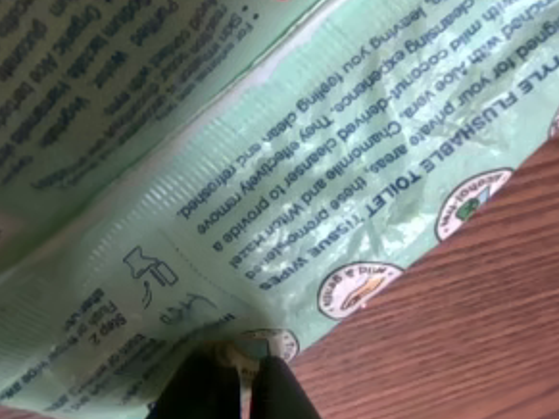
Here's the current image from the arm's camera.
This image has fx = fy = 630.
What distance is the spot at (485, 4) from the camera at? 2.8 in
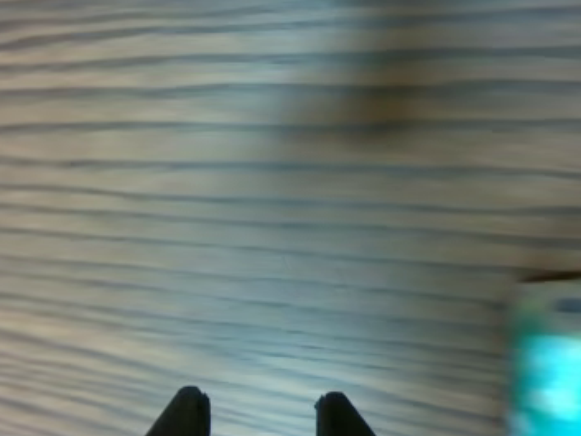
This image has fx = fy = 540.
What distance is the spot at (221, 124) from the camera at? 5.3 in
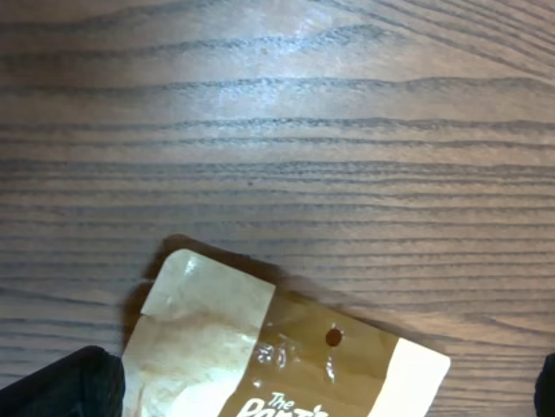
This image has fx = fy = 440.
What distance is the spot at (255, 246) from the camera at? 7.1 in
